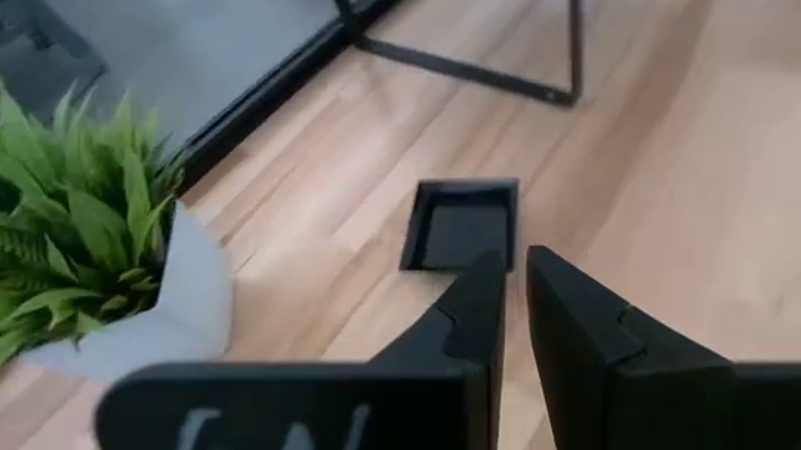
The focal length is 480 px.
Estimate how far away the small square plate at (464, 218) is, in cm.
28.1
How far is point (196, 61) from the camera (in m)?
2.092
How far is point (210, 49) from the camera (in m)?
2.134
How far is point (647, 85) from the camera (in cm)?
33.5
